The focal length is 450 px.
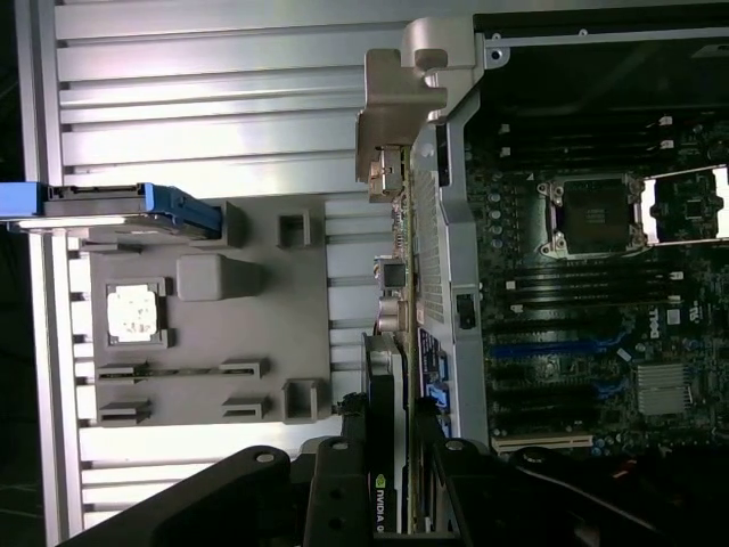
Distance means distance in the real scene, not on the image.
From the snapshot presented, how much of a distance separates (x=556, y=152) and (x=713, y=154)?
145 millimetres

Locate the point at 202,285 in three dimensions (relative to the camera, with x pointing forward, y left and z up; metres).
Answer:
(0.274, 0.099, -0.004)

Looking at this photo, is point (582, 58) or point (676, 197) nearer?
point (582, 58)

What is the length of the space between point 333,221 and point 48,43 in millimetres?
319

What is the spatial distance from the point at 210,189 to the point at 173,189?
150 mm

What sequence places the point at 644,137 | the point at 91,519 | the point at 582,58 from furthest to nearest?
the point at 91,519 → the point at 644,137 → the point at 582,58

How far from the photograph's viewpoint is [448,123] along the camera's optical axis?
0.266 meters

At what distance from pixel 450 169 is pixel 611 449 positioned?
1.004 ft

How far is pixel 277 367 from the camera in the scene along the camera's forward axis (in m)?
0.415

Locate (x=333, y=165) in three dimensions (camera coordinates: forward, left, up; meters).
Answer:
(0.421, 0.028, 0.106)

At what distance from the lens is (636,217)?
0.397m

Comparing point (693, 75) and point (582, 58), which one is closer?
point (582, 58)

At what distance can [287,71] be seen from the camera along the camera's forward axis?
420mm

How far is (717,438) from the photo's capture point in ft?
1.328

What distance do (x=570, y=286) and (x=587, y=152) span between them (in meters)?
0.122

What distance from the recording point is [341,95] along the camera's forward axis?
0.421 m

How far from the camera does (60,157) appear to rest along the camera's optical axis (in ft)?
1.377

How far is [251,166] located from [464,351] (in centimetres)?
27.6

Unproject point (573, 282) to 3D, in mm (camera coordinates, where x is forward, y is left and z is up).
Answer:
(400, -188, -3)

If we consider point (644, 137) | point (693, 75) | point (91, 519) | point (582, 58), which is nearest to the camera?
point (582, 58)

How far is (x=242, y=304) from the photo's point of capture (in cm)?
41.5

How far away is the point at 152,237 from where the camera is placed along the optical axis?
14.03 inches

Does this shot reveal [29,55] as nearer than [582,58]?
No
